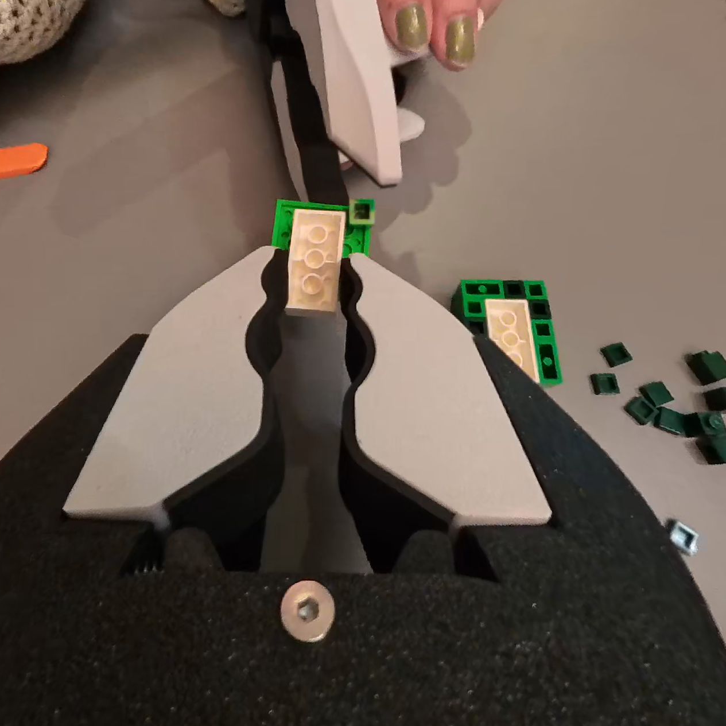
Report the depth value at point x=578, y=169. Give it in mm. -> 220 mm
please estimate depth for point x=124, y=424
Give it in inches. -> 2.9 in
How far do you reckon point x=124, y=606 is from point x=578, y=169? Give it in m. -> 0.243 m
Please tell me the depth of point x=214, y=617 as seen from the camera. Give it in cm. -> 5.2 cm
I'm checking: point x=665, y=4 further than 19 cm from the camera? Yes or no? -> Yes
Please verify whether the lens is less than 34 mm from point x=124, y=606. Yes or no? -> No
